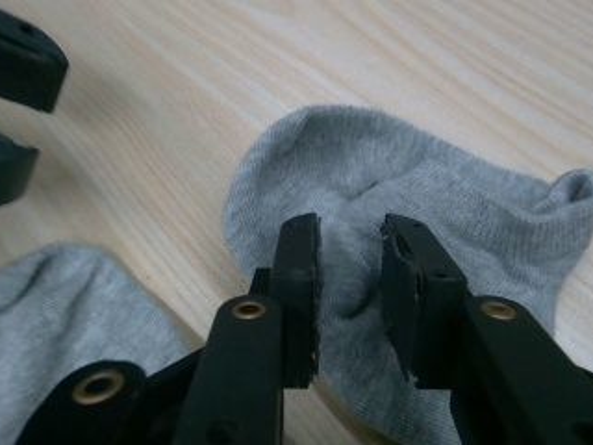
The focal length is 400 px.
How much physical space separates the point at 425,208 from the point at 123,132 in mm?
105

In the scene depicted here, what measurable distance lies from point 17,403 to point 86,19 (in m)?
0.14

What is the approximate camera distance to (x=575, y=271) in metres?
0.11

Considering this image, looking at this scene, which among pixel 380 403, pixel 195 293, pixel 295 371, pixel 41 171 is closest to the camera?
pixel 295 371

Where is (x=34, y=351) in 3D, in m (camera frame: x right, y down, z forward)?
(-0.069, 0.034, 0.109)

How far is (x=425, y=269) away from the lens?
69 millimetres

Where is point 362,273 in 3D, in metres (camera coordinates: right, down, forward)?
(0.015, 0.012, 0.093)

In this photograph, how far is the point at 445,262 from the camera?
0.07 metres

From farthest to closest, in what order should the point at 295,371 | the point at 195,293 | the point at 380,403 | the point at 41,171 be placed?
the point at 41,171 > the point at 195,293 > the point at 380,403 > the point at 295,371

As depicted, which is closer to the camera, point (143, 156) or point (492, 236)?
point (492, 236)

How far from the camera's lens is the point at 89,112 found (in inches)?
5.83

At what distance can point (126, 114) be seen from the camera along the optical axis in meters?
0.15

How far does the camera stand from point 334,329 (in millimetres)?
90

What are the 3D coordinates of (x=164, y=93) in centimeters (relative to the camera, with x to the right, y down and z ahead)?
(-4.8, -4.7, 14.9)

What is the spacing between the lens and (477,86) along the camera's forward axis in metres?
0.14

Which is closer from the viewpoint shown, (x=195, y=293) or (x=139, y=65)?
(x=195, y=293)

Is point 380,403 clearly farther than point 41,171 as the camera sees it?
No

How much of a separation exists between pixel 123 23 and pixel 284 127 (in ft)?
0.34

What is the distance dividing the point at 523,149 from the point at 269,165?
3.40 inches

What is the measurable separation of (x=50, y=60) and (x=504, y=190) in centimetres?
12.9

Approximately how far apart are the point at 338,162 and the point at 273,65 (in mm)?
55

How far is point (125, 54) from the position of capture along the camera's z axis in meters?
0.16

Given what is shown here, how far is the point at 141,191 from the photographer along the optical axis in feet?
0.44
